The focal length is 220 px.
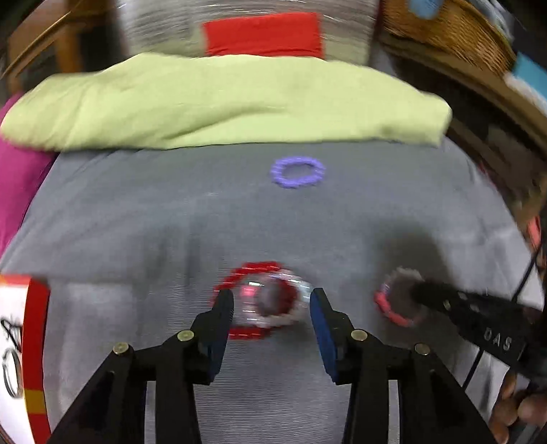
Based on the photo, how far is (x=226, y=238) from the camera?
0.186m

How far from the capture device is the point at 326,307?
9.6 centimetres

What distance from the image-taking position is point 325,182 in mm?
239

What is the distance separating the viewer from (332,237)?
190 mm

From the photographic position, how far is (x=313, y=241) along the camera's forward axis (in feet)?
0.612

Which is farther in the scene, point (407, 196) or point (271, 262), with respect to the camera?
point (407, 196)

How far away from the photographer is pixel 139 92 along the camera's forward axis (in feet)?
0.725

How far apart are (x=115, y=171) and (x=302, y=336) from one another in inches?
12.21

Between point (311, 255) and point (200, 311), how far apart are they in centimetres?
9.8

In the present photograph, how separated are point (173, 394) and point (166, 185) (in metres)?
0.228

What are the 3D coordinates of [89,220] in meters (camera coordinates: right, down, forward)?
(-0.217, -0.006, 0.194)

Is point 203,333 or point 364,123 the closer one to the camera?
point 203,333

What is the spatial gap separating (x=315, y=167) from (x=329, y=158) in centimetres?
4.0

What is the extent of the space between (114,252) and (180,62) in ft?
1.330

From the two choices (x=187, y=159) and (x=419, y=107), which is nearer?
(x=187, y=159)

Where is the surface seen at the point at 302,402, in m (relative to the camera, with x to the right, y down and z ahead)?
(0.019, 0.114, 0.104)

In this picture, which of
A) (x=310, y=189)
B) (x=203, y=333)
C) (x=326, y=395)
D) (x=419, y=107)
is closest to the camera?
(x=203, y=333)

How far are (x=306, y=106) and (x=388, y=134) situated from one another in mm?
145

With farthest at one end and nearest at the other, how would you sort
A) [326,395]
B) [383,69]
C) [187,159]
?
[383,69] → [187,159] → [326,395]

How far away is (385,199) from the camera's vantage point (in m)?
0.229

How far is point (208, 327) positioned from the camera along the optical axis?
79 millimetres

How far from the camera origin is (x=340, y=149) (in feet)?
0.956

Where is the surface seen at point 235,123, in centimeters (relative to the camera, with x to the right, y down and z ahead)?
(-5.2, -13.8, 28.1)
